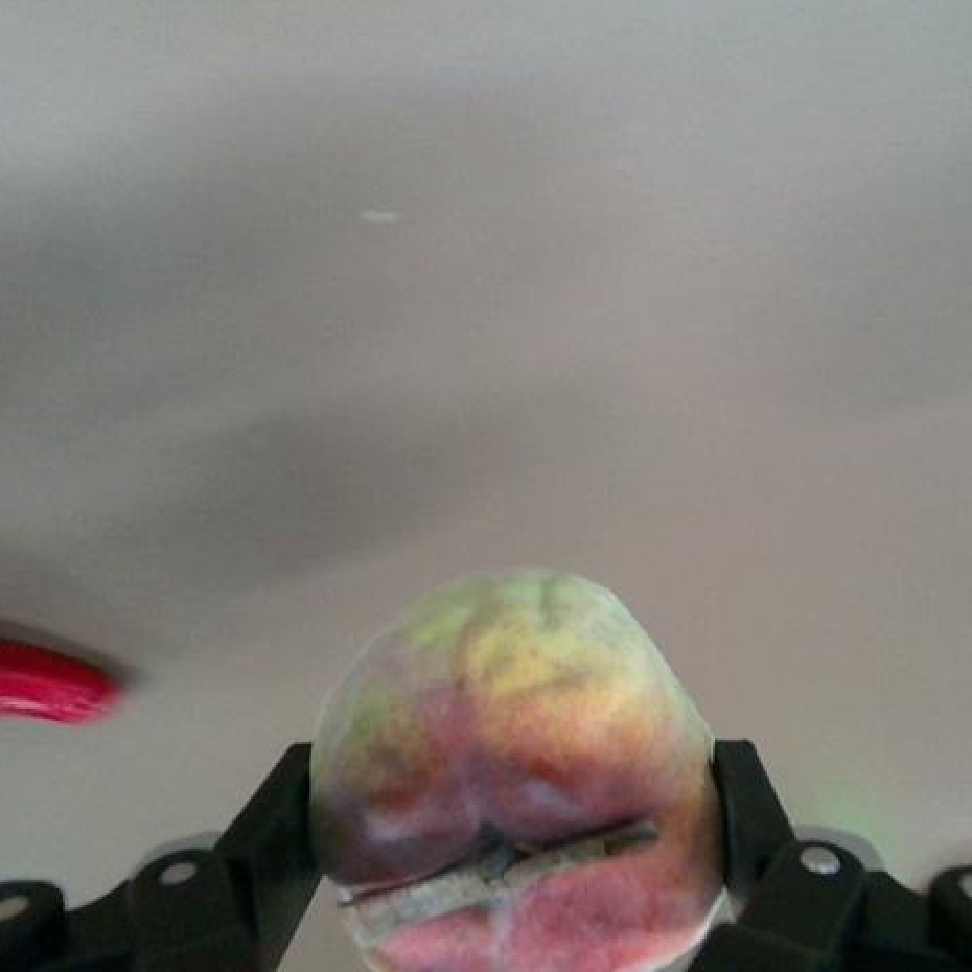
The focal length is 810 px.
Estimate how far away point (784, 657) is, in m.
0.43
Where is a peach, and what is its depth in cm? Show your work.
Location: (513, 711)
Edge pixels: (312, 771), (707, 771)
Span in the image = 707 - 312 = 395 px
Physical span ≈ 6.8 cm
Distance from the camera = focal length × physical span / span in the image = 810 × 6.8 / 395 = 13.9 cm
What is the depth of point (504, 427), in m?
0.35
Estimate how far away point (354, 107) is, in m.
0.28
